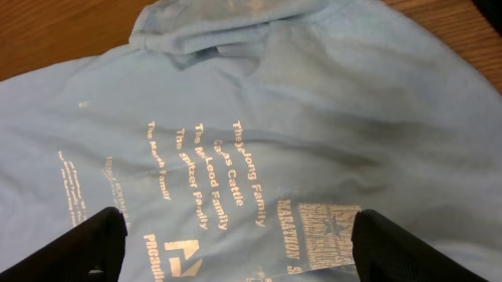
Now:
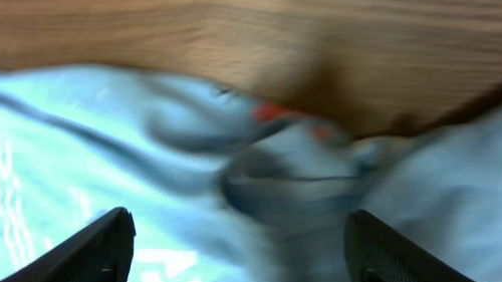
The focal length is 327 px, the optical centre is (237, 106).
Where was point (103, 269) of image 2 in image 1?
on the gripper
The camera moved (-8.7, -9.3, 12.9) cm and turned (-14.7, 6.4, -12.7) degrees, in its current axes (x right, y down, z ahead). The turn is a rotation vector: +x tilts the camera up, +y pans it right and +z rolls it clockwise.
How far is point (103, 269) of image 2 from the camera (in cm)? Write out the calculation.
Match in image 1: it moves with the camera, so can't triangulate
Estimated depth ≈ 7.7 cm
